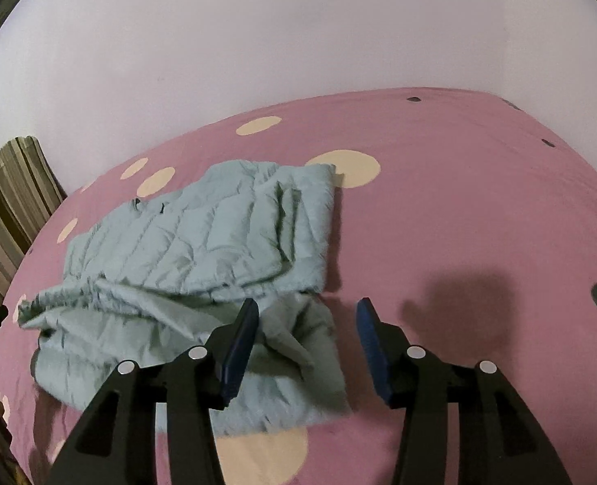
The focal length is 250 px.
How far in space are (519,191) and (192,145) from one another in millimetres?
680

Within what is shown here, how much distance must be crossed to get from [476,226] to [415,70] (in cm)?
57.6

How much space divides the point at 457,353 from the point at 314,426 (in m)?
0.12

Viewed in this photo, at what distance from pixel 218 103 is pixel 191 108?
0.286ft

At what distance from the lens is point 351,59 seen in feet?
1.76

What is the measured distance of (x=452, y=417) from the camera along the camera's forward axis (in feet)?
0.41

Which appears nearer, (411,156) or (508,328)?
(508,328)

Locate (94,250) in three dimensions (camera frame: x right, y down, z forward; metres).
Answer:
(-0.364, 0.011, 0.344)

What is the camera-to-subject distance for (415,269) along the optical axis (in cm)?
21.8

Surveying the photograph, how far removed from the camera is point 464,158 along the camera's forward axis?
31.7 cm

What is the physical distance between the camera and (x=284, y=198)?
0.28 m

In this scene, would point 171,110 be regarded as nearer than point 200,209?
No

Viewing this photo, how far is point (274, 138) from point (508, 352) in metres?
0.49

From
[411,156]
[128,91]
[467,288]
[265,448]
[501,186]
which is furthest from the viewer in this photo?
[128,91]

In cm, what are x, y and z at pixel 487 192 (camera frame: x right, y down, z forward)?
(24.6, -6.7, 26.0)

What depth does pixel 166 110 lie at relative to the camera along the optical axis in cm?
62.7

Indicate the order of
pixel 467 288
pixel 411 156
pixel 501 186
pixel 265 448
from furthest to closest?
pixel 411 156, pixel 501 186, pixel 467 288, pixel 265 448

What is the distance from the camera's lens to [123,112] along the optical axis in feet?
1.98

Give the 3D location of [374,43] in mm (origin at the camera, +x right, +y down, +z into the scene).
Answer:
(194, -528, 496)

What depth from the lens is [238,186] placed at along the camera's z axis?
0.35 metres

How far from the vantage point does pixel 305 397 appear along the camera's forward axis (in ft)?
0.46

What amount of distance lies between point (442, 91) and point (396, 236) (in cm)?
60.5

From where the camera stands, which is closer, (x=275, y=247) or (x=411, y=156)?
(x=275, y=247)
